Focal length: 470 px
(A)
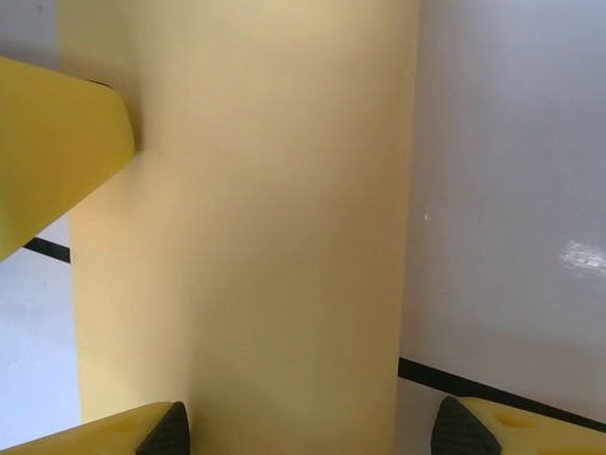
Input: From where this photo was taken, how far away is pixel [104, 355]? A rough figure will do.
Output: About 0.11 m.
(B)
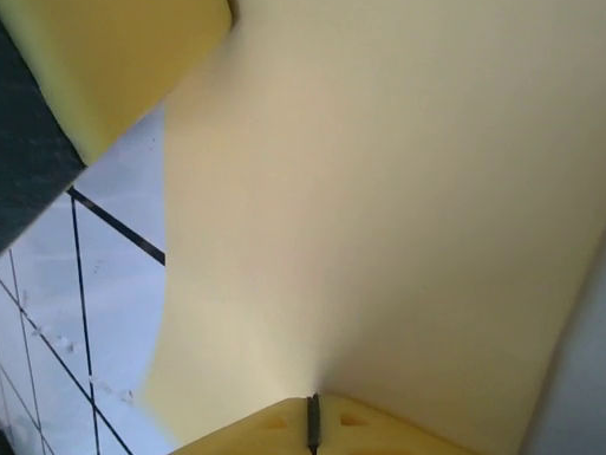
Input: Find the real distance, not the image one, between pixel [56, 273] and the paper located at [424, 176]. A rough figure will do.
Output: roughly 0.19 m
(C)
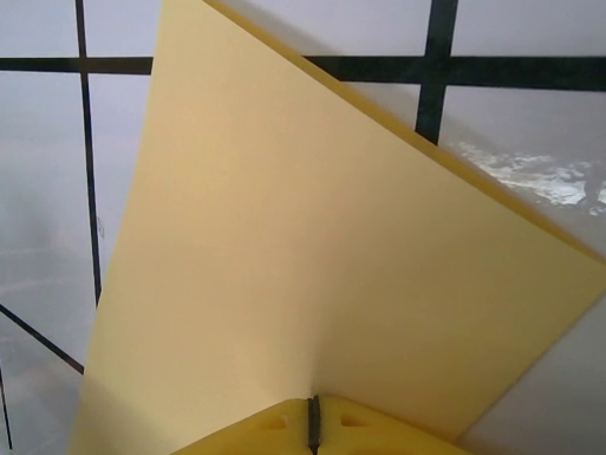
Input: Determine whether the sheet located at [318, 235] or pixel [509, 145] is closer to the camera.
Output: The nearer one is pixel [509, 145].
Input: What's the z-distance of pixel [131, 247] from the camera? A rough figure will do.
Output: Somewhere near 0.13 m.
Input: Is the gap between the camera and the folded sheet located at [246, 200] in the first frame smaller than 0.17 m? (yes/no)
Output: yes
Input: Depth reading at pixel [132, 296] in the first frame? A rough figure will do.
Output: 0.11 m, roughly.
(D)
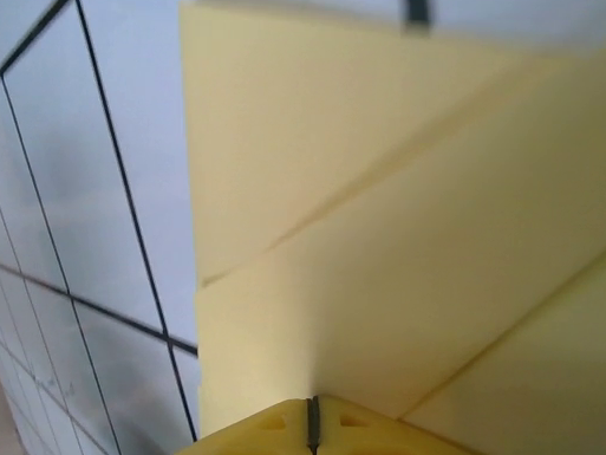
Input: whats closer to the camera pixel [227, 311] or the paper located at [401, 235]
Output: It looks like the paper located at [401, 235] is nearer.
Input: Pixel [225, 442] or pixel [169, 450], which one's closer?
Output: Pixel [225, 442] sits closer.
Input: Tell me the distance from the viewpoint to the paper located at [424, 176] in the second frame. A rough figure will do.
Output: I'd estimate 0.07 m.
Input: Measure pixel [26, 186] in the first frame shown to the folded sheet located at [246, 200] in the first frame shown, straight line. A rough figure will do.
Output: Best guess: 0.04 m.
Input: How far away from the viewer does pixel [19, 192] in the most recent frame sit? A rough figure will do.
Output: Roughly 0.23 m.
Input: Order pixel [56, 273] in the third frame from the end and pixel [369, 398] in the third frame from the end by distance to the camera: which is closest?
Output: Pixel [369, 398] in the third frame from the end.
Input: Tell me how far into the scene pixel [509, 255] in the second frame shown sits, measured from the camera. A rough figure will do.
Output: Roughly 0.06 m.
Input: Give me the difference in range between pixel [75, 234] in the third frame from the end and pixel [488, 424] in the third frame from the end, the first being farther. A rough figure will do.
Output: Close to 0.11 m.
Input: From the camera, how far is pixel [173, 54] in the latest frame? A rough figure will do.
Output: About 0.10 m.
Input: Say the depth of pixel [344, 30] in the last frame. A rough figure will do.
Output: About 0.07 m.
